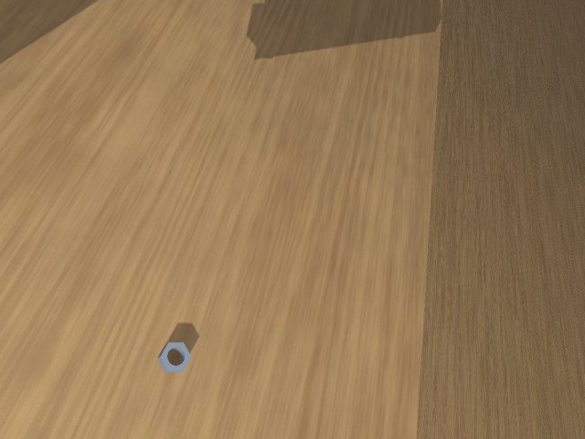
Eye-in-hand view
Estimate how far from the lens the nut seen at (181,352) is.
A: 271 millimetres B: 124 millimetres
A
how far away is the point at (568,371) from the nut seen at (181,352)
A: 935 millimetres B: 3781 millimetres C: 7603 millimetres D: 1881 millimetres
D
Find the distance between the point at (154,414) and the camera.
A: 896 millimetres B: 476 millimetres C: 253 millimetres
C
the depth at the point at (175,278)?
A: 1019 millimetres B: 294 millimetres C: 1899 millimetres D: 547 millimetres
B
